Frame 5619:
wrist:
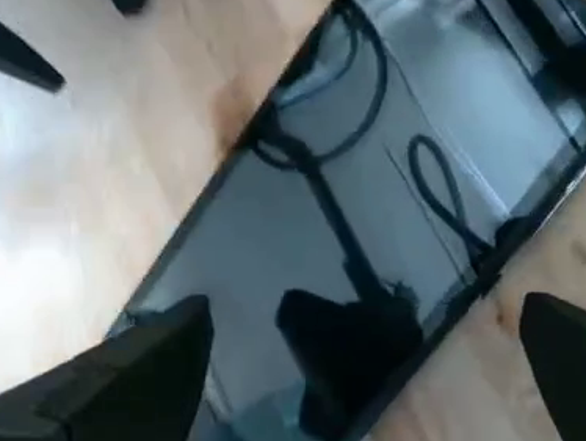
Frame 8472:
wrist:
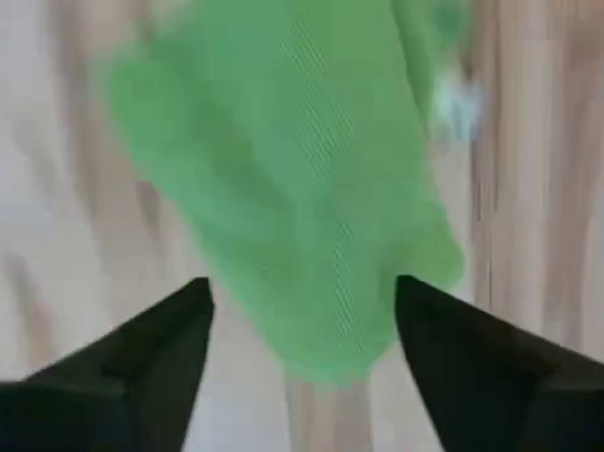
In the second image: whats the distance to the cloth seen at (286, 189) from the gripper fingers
3.6 cm
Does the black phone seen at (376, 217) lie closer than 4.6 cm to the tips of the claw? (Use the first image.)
yes
